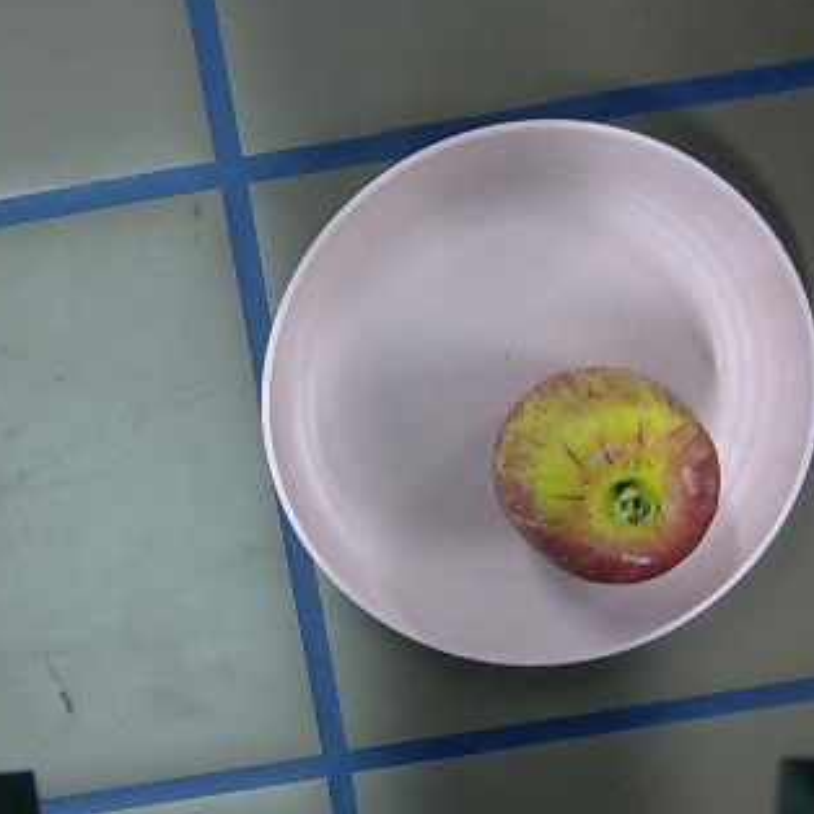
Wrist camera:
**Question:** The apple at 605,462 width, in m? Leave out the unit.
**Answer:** 0.074

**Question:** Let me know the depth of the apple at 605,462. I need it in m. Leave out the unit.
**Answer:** 0.384

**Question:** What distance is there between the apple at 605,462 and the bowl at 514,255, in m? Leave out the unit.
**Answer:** 0.093

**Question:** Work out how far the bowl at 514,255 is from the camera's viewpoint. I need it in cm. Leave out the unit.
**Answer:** 44.1

